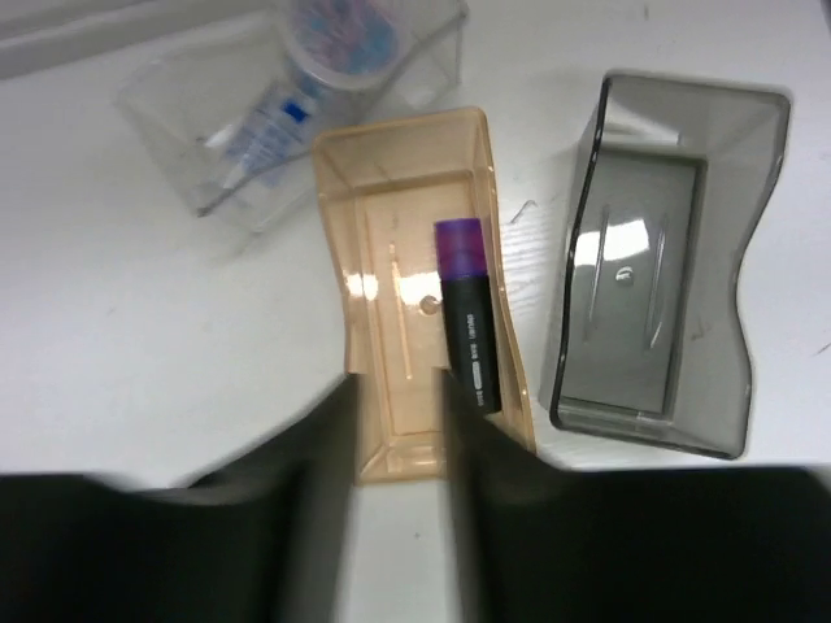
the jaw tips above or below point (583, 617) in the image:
above
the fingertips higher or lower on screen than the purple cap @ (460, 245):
lower
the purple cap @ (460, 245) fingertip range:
5 inches
